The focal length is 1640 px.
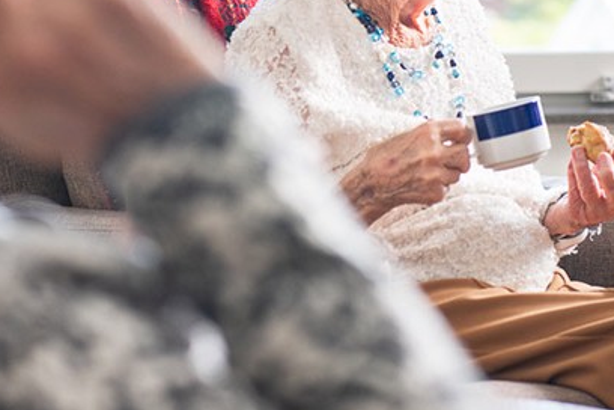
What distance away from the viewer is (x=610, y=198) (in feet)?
8.00

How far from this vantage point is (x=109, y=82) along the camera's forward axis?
0.70 metres

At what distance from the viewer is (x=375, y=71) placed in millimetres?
2486

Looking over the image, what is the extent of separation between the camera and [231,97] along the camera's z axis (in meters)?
0.70

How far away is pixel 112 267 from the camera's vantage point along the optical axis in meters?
0.67

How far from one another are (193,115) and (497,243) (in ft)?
5.82

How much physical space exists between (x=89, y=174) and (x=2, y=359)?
194 cm

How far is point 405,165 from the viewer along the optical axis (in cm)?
217

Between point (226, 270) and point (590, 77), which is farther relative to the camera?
point (590, 77)

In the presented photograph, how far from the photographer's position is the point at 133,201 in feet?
2.27

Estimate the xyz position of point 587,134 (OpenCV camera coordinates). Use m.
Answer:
(0.42, -0.10, 2.46)

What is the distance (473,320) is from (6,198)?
777mm

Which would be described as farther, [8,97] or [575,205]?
[575,205]

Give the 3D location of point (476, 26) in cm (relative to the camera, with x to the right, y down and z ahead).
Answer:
(28, -30, 273)

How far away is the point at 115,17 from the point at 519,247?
1790 millimetres

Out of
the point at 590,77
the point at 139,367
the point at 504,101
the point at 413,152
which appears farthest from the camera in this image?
the point at 590,77

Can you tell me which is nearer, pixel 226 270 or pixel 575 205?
pixel 226 270

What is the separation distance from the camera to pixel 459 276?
2.41m

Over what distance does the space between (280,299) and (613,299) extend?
1.63 metres

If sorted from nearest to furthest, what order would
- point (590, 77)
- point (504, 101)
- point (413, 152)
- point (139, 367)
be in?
point (139, 367)
point (413, 152)
point (504, 101)
point (590, 77)

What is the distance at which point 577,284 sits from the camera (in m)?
2.58

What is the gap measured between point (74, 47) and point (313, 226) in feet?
0.43

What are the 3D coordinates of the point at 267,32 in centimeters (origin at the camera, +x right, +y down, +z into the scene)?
(-6, -25, 241)
